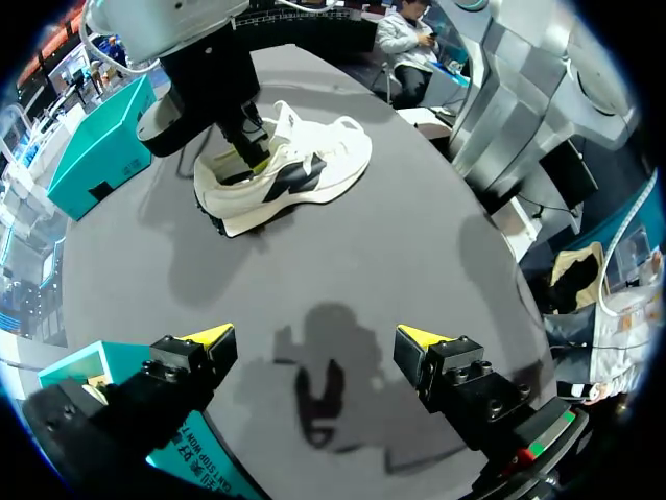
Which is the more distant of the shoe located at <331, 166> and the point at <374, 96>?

It's the point at <374, 96>.

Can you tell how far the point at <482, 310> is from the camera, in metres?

0.302 m or so.

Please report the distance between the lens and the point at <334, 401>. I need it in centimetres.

23.8 cm from the camera.

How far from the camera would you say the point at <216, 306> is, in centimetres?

26.8 cm.

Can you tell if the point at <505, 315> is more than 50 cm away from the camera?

No

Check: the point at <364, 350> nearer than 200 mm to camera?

No

